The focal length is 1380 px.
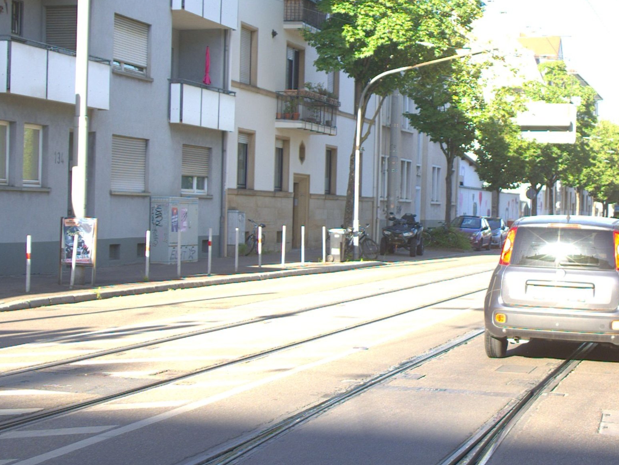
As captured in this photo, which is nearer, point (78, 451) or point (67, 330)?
point (78, 451)

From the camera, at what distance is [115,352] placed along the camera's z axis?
14.1 metres

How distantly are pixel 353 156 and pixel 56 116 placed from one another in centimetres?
2323

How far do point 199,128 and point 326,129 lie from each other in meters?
9.00

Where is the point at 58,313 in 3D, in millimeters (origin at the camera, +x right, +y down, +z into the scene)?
(-3638, 1167, 19898)

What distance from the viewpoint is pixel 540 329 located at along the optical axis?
13.4 meters

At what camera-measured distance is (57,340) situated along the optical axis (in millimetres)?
15429

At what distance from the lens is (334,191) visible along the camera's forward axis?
48.6 m

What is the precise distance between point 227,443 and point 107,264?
1712cm

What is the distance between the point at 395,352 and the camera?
14997 millimetres

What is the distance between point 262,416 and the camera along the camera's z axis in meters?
10.0

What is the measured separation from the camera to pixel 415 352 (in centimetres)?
1519

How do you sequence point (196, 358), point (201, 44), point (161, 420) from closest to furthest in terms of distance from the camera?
point (161, 420) → point (196, 358) → point (201, 44)

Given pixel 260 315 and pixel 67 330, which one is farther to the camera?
pixel 260 315

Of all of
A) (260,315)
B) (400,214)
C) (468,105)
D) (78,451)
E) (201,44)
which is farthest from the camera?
(468,105)

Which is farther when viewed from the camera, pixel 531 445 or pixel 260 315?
pixel 260 315

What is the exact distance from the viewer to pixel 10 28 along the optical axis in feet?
87.2

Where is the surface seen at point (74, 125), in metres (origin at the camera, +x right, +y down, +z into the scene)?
(-5.02, -2.27, 29.34)

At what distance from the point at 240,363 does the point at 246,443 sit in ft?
14.4

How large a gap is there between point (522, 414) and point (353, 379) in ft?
7.26

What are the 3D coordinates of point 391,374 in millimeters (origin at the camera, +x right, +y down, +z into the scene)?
(767, 1328, 12976)

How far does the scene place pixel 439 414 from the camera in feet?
34.4

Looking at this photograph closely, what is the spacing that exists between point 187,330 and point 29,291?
680 centimetres
